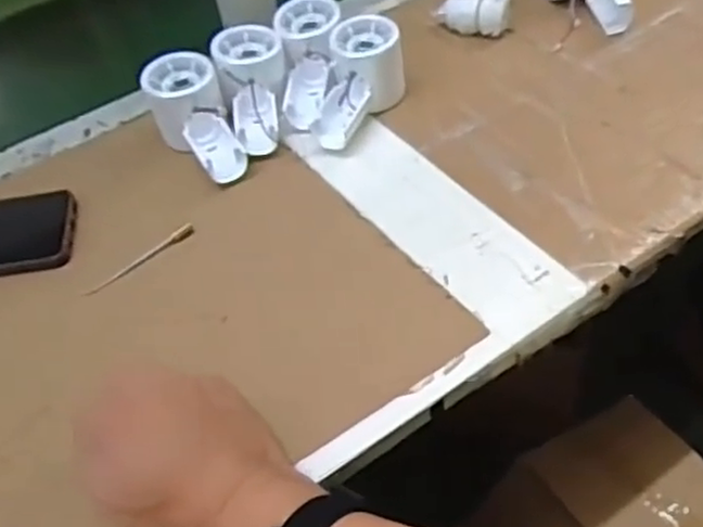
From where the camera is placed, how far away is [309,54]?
68.2 centimetres

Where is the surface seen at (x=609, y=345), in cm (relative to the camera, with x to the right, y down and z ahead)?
(46.4, 15.2, 128.6)

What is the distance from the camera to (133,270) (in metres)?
0.57

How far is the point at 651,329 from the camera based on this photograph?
4.148ft

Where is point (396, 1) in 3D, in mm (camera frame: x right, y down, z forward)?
(50, -259, 803)

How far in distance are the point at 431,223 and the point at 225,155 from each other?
0.580ft

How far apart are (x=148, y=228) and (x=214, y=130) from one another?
102 millimetres

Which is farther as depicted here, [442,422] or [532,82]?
[442,422]

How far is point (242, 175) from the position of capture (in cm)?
62.4

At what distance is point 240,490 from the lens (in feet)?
1.25

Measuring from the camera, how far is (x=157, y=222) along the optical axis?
60.6cm

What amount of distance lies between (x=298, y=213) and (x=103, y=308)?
0.16 m

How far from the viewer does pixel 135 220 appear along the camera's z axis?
609mm

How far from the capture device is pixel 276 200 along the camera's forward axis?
612 mm

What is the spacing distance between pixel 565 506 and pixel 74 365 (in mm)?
496

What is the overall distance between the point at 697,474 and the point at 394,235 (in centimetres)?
42.5

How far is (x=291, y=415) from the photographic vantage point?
0.56 metres

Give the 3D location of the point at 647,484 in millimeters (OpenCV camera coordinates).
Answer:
(306, 229, 717)

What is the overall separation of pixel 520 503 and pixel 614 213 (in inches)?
13.57
